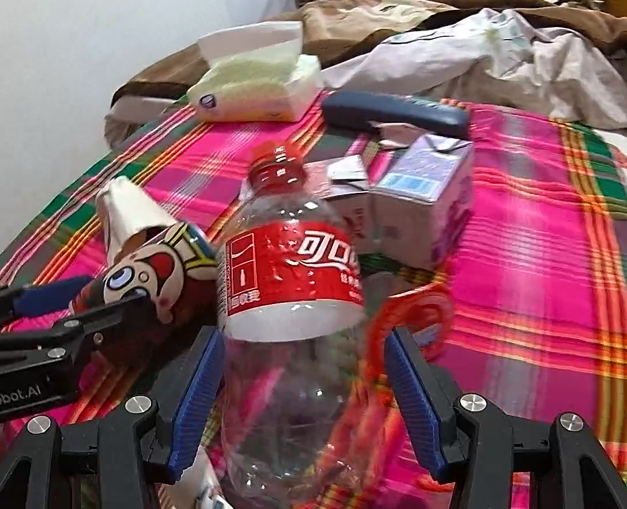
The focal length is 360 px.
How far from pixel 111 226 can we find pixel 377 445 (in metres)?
0.227

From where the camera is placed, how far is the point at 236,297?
0.394ft

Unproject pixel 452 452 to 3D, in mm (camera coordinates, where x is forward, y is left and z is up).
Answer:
(66, -31, -44)

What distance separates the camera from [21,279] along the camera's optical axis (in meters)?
0.245

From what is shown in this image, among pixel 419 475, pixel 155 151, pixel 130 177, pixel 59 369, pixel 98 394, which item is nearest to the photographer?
pixel 59 369

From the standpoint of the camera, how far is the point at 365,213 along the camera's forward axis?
18.9cm

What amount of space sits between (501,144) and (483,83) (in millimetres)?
309

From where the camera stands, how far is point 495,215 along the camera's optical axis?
0.222 meters

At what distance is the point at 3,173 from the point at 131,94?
0.729m

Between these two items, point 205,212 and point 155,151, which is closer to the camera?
point 205,212

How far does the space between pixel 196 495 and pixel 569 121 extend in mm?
754

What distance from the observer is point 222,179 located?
0.982ft

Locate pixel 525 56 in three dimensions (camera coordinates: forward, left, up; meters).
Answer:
(0.490, -0.393, 0.358)

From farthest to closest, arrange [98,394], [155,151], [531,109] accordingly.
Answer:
[531,109] → [155,151] → [98,394]

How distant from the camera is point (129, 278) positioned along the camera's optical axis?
16.0 cm

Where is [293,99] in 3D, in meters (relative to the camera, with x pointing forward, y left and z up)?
(0.338, 0.020, 0.158)

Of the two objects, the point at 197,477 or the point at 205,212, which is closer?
the point at 197,477

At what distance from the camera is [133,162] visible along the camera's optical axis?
0.359 m

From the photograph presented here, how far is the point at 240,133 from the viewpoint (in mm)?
359

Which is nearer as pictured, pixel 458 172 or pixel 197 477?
pixel 197 477

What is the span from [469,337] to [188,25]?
179.0 cm

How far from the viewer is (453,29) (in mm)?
513

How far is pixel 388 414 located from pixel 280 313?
0.077 m
